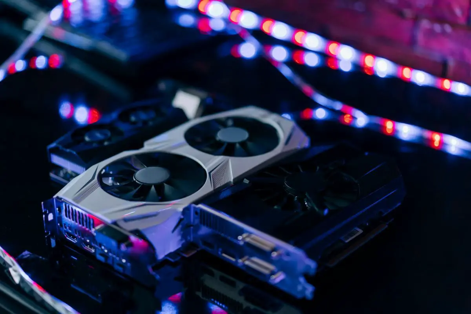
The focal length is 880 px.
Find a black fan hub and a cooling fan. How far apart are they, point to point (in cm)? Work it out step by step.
Black fan hub: pixel (303, 182), depth ≈ 74.5 cm
Cooling fan: pixel (306, 187), depth ≈ 73.7 cm
Gap across the image ≈ 0.4 cm
Depth gap = 74.5 - 73.7 = 0.8 cm
Straight-line distance = √(gap across the image² + depth gap²) = √(0.4² + 0.8²) = 0.9 cm
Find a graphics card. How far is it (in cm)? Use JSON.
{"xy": [163, 186], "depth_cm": 73.2}
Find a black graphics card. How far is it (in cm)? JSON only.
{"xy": [299, 214], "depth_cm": 70.3}
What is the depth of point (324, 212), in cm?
70.6
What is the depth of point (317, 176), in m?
0.76
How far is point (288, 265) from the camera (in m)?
0.66
